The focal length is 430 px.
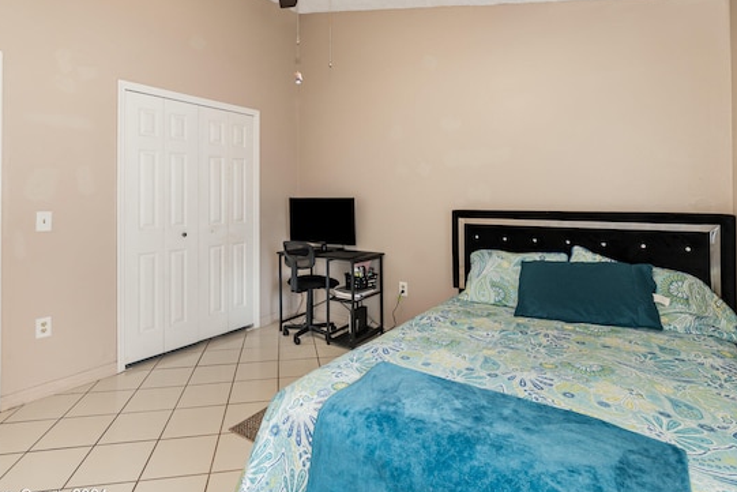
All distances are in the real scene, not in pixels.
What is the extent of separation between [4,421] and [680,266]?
401cm

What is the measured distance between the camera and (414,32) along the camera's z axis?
3617 mm

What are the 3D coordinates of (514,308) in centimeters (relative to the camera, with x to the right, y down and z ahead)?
(90, 38, 273)

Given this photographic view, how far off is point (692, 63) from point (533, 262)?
1571mm

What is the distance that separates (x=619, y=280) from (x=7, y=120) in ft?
11.6

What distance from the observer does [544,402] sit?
4.73 ft

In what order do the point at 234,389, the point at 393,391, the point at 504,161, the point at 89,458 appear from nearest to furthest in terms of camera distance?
the point at 393,391
the point at 89,458
the point at 234,389
the point at 504,161

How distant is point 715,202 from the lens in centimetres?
272

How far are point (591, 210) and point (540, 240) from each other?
388mm

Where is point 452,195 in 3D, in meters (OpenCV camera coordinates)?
(0.68, -0.41, 3.54)

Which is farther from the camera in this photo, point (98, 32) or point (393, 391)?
point (98, 32)

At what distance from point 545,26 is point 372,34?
4.79 feet

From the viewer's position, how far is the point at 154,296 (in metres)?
3.23

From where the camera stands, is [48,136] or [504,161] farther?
[504,161]

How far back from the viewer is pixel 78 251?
2.74 meters

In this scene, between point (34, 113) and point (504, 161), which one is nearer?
point (34, 113)

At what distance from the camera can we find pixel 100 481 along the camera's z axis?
1.86 metres

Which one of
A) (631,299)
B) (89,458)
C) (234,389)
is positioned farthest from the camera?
(234,389)

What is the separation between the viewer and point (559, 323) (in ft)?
7.87

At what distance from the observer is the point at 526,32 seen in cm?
317

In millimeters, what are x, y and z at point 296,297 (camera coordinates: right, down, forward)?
(-758, 536, 4493)

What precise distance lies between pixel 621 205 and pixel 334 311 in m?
2.60

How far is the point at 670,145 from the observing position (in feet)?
9.18
